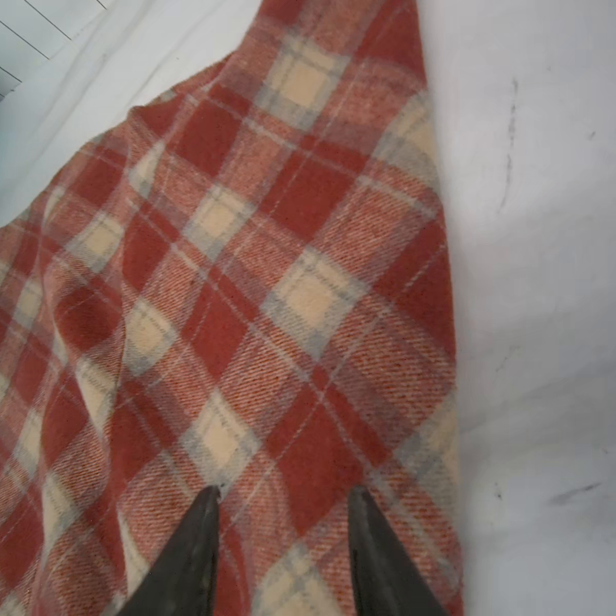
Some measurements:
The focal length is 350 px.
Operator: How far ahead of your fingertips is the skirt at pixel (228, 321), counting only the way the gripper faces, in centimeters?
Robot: 11.1 centimeters or so.
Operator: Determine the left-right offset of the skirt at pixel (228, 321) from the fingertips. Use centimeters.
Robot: From here, 3.3 centimeters left.
